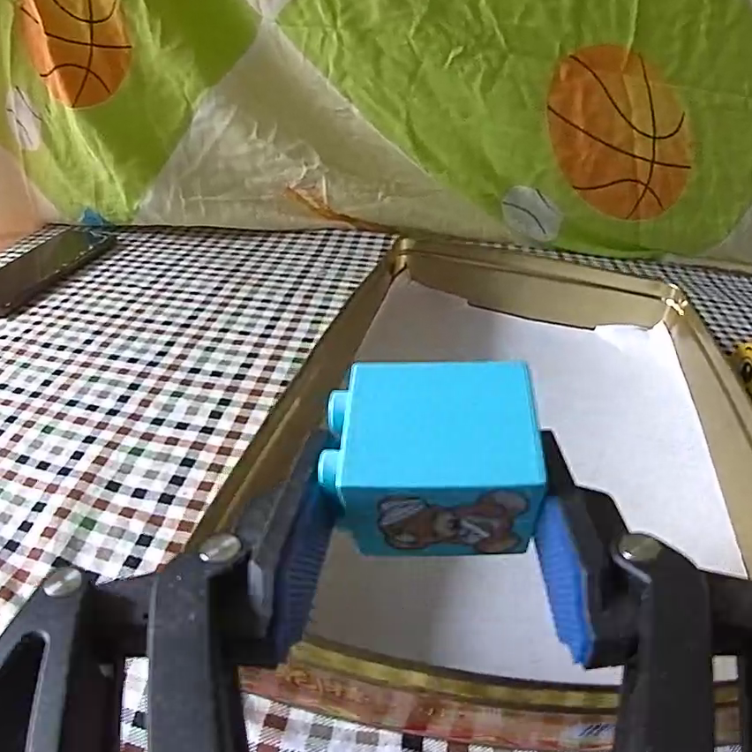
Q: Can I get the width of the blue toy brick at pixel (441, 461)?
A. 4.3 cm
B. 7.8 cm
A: A. 4.3 cm
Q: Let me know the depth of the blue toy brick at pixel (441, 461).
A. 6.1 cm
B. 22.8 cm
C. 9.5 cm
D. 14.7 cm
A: C. 9.5 cm
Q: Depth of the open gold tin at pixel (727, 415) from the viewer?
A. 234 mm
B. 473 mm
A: A. 234 mm
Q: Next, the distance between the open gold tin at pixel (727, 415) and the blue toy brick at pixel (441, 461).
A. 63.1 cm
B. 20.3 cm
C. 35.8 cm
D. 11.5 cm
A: B. 20.3 cm
